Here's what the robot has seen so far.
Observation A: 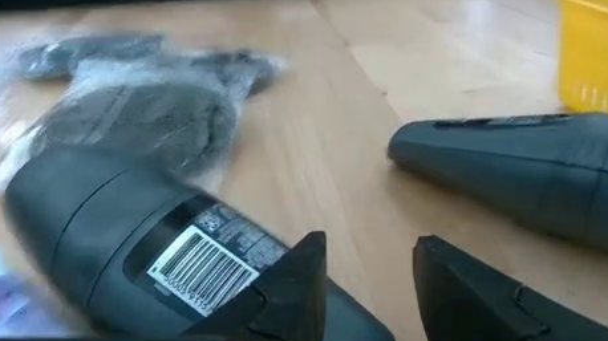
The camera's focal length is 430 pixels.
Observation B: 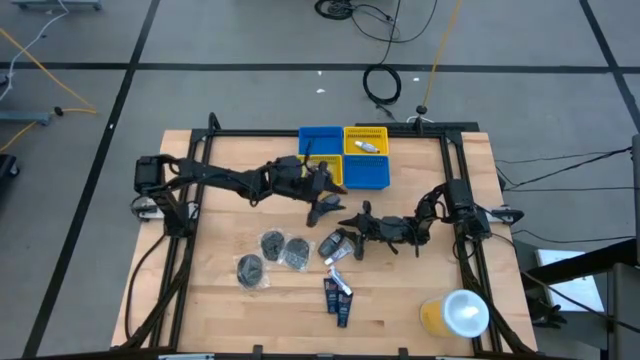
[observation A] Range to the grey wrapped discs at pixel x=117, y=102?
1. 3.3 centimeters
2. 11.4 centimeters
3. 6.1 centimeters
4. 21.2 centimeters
4

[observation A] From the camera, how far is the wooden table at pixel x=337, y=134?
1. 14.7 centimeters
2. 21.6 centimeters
2

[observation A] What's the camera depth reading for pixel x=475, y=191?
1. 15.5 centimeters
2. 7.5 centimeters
1

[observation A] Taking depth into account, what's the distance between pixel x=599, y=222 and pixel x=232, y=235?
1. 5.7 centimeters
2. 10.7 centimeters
2

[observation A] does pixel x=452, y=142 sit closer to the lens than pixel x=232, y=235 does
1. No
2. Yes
1

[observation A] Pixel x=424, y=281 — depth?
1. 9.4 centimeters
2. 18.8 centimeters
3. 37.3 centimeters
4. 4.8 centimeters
1

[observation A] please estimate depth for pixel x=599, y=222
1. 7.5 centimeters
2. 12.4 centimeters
2

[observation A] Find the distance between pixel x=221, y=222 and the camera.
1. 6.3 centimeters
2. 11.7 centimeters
2

